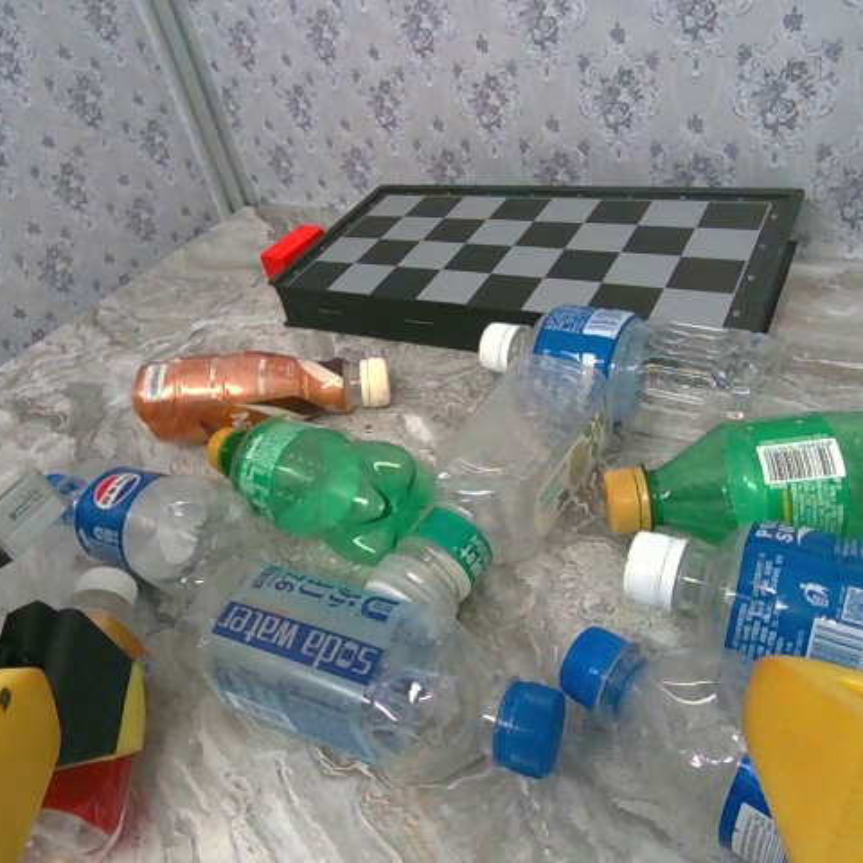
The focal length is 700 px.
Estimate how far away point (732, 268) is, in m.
0.433
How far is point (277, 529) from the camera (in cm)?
41.1
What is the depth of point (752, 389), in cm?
33.8
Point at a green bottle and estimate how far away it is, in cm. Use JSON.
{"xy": [347, 493], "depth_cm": 33.8}
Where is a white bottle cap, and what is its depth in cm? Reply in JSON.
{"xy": [655, 552], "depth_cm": 28.3}
